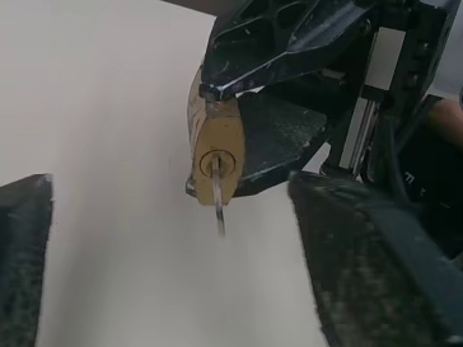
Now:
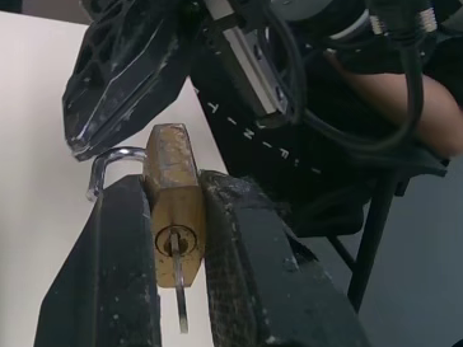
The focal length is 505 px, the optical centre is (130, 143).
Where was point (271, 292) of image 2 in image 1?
on the gripper
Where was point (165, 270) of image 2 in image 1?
on the gripper
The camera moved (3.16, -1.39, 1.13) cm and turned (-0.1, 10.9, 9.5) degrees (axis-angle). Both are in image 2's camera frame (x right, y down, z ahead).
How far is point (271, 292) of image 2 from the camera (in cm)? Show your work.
Same point in image 1: it moves with the camera, so can't triangulate
Estimated depth ~ 6.3 cm
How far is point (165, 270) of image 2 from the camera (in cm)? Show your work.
Same point in image 1: it moves with the camera, so can't triangulate
Estimated depth ~ 9.8 cm
